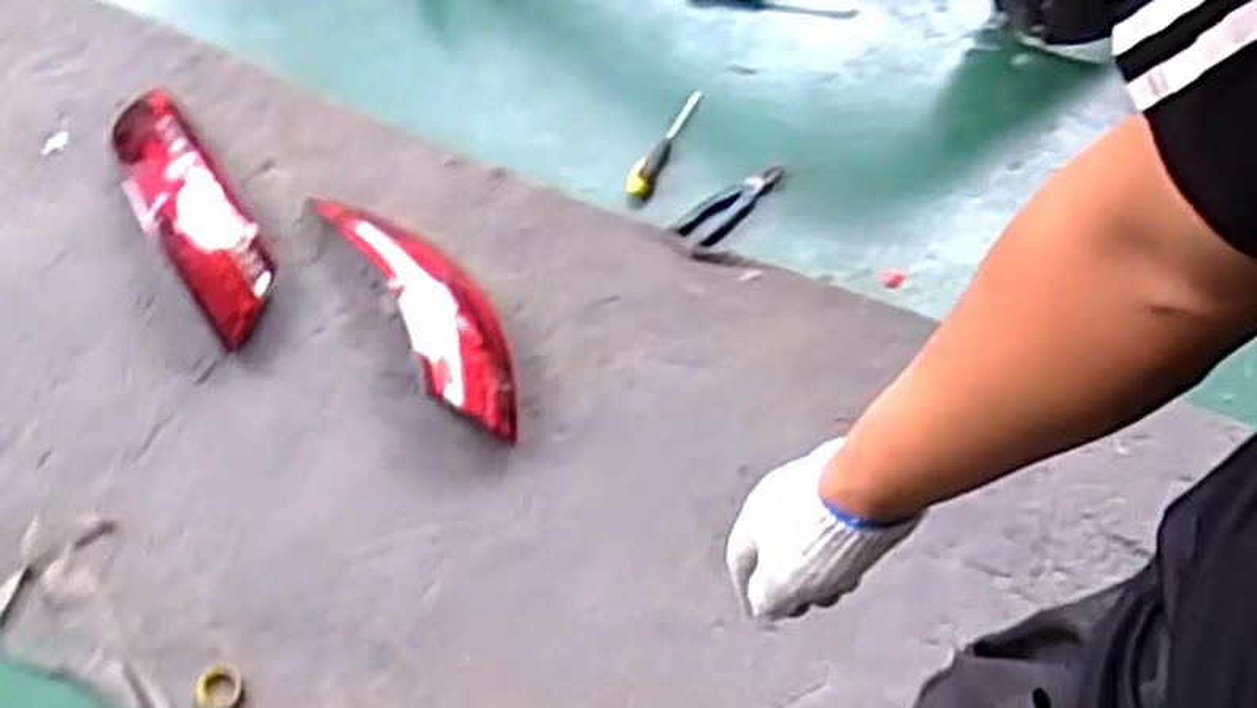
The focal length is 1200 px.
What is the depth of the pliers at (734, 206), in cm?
174.6
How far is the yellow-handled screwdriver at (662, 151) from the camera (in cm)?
178.9
